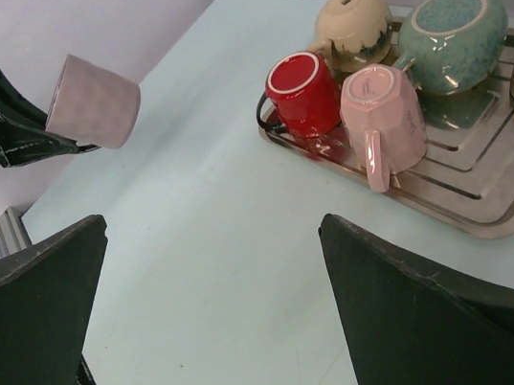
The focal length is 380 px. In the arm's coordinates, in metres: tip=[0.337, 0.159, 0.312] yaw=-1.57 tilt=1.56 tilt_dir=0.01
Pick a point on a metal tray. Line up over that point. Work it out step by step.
Metal tray: at (463, 183)
Going straight down, the gripper lands at: (364, 366)
Error right in the picture ≈ 0.140 m
Error up in the picture ≈ 0.158 m
Picture right, in the arm's axes = (cos(yaw), sin(yaw)) = (cos(-1.57), sin(-1.57)) = (0.001, -1.000)
Picture up, in the arm's axes = (-sin(yaw), cos(yaw)) = (1.000, 0.001)
Move = error right · picture right + error up · picture up = 0.140 · (0.001, -1.000) + 0.158 · (1.000, 0.001) = (0.158, -0.140) m
New position = tip + move = (0.337, 0.159) + (0.158, -0.140) = (0.495, 0.019) m
Distance to move = √(0.158² + (-0.140)²) = 0.211 m
Lined up already (within 0.02 m)? 0.211 ≥ 0.02, so no
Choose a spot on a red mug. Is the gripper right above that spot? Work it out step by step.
Red mug: at (301, 87)
Going straight down, the gripper lands at: (364, 366)
Error right in the picture ≈ 0.014 m, ignoring height (the point only appears left of the landing spot because of the viewpoint)
Error up in the picture ≈ 0.295 m
Picture right, in the arm's axes = (cos(yaw), sin(yaw)) = (cos(-1.57), sin(-1.57)) = (0.001, -1.000)
Picture up, in the arm's axes = (-sin(yaw), cos(yaw)) = (1.000, 0.001)
Move = error right · picture right + error up · picture up = 0.014 · (0.001, -1.000) + 0.295 · (1.000, 0.001) = (0.295, -0.014) m
New position = tip + move = (0.337, 0.159) + (0.295, -0.014) = (0.632, 0.145) m
Distance to move = √(0.295² + (-0.014)²) = 0.295 m
Lined up (within 0.02 m)? 0.295 ≥ 0.02, so no
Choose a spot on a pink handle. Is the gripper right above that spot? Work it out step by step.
Pink handle: at (378, 173)
Going straight down, the gripper lands at: (364, 366)
Error right in the picture ≈ 0.065 m
Error up in the picture ≈ 0.166 m
Picture right, in the arm's axes = (cos(yaw), sin(yaw)) = (cos(-1.57), sin(-1.57)) = (0.001, -1.000)
Picture up, in the arm's axes = (-sin(yaw), cos(yaw)) = (1.000, 0.001)
Move = error right · picture right + error up · picture up = 0.065 · (0.001, -1.000) + 0.166 · (1.000, 0.001) = (0.166, -0.065) m
New position = tip + move = (0.337, 0.159) + (0.166, -0.065) = (0.503, 0.094) m
Distance to move = √(0.166² + (-0.065)²) = 0.178 m
Lined up (within 0.02 m)? 0.178 ≥ 0.02, so no
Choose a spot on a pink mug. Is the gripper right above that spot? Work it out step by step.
Pink mug: at (382, 120)
Going straight down, the gripper lands at: (364, 366)
Error right in the picture ≈ 0.084 m
Error up in the picture ≈ 0.196 m
Picture right, in the arm's axes = (cos(yaw), sin(yaw)) = (cos(-1.57), sin(-1.57)) = (0.001, -1.000)
Picture up, in the arm's axes = (-sin(yaw), cos(yaw)) = (1.000, 0.001)
Move = error right · picture right + error up · picture up = 0.084 · (0.001, -1.000) + 0.196 · (1.000, 0.001) = (0.196, -0.084) m
New position = tip + move = (0.337, 0.159) + (0.196, -0.084) = (0.533, 0.075) m
Distance to move = √(0.196² + (-0.084)²) = 0.213 m
Lined up (within 0.02 m)? 0.213 ≥ 0.02, so no
